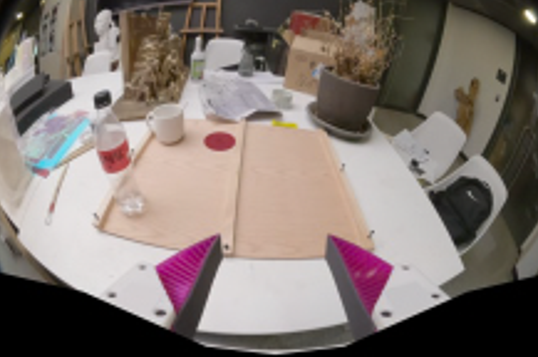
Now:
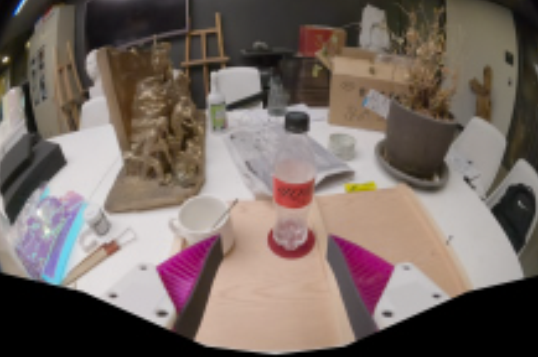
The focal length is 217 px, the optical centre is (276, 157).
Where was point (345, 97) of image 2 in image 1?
[298, 68]
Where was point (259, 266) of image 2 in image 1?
[193, 151]
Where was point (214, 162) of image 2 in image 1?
[186, 98]
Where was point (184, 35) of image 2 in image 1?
[187, 6]
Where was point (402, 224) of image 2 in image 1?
[307, 151]
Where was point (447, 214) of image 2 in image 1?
[355, 158]
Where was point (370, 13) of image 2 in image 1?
[360, 8]
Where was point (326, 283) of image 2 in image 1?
[231, 166]
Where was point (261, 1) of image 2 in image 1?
out of view
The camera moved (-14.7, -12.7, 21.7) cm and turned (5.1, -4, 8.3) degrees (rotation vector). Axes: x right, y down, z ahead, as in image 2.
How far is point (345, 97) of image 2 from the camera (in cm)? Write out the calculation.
Same point in image 1: (298, 68)
Lens distortion: too large to triangulate
Depth by eye ≈ 78.0 cm
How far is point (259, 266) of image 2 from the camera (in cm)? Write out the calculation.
Same point in image 1: (193, 151)
Lens distortion: too large to triangulate
Depth by eye ≈ 34.1 cm
